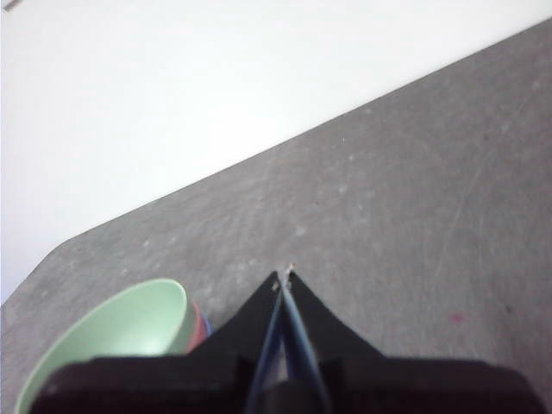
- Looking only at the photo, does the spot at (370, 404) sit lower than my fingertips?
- Yes.
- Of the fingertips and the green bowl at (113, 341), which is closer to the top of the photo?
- The fingertips are nearer the top of the photo than the green bowl at (113, 341).
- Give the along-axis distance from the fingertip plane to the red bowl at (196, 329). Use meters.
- That'd be 0.14 meters.
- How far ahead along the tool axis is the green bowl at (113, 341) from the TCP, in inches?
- 8 inches more.
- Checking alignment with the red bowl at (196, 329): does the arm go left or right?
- Left, no doubt.
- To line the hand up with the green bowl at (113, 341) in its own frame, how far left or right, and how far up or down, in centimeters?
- Move 17 centimeters left and 19 centimeters down.
